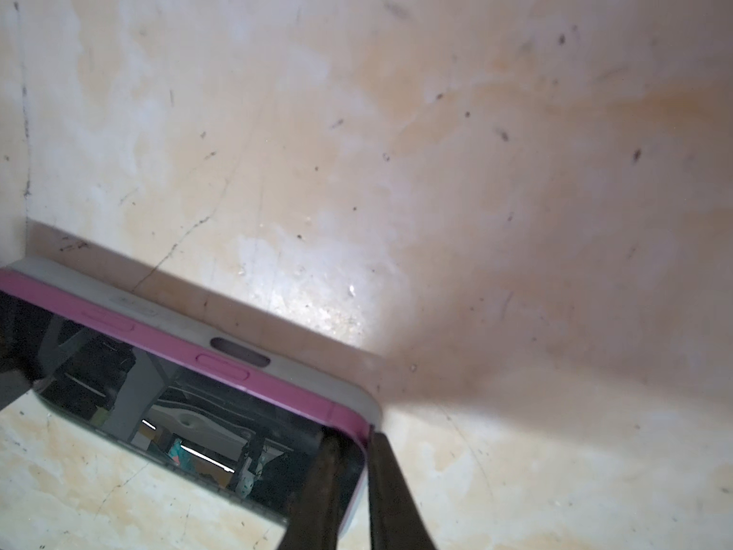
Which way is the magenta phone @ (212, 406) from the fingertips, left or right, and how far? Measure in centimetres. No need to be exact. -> 5 centimetres to the left.
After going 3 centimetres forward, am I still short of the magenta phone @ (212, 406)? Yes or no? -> No.
